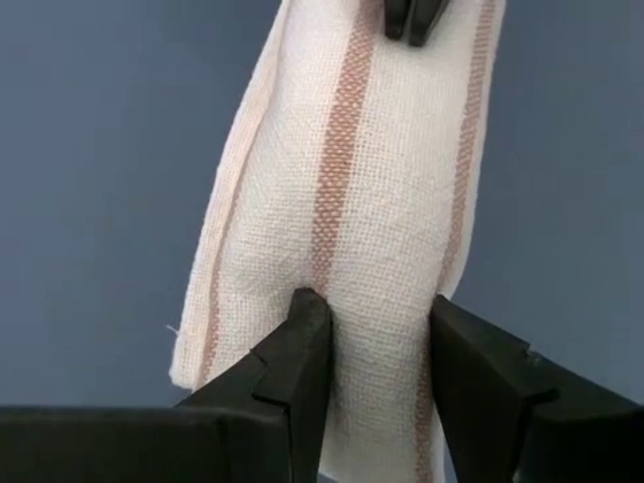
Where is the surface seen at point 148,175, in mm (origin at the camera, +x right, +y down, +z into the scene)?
(-50, -19, 128)

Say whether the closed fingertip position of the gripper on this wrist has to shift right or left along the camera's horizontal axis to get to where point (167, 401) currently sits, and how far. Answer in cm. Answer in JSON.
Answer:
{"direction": "left", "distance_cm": 5.5}

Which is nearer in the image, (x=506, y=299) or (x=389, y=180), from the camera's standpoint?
(x=389, y=180)

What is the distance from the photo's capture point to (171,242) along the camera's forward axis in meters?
0.125

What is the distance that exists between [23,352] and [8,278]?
2.0 cm

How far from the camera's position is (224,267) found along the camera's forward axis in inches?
4.16

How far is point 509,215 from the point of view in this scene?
14.3 cm

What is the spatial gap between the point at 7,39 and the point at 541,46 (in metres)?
0.174

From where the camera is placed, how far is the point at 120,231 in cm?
12.4

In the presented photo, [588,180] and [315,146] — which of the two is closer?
[315,146]

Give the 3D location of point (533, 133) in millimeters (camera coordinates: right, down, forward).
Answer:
(74, -38, 149)

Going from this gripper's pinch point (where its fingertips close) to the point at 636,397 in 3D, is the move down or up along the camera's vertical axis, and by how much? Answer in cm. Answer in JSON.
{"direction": "down", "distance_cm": 3.0}

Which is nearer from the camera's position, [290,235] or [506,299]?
[290,235]

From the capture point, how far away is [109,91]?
0.130 m

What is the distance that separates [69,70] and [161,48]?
0.027 meters

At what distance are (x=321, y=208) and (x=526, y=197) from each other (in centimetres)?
8.4

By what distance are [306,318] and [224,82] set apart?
84 mm

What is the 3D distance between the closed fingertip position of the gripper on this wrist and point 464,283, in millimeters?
43

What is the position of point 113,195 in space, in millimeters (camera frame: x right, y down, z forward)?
(-60, -13, 125)

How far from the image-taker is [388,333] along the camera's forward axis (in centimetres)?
9.3

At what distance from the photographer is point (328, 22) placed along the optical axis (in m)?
0.105

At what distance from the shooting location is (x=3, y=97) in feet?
0.414

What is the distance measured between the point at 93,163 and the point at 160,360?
5.9cm

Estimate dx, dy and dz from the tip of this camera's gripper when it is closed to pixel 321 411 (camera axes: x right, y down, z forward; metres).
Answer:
(-0.013, 0.015, -0.020)

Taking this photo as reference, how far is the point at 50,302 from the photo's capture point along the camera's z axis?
11.9cm
